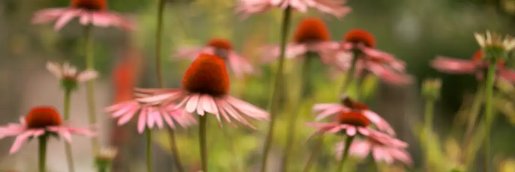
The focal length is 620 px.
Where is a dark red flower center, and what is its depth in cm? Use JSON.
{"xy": [207, 76], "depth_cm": 42.0}
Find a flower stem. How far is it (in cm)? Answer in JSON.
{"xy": [91, 84], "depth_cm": 57.1}
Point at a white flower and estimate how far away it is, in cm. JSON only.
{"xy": [70, 72], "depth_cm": 54.6}
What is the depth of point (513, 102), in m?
0.743
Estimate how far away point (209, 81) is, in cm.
42.1
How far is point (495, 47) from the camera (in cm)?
47.5
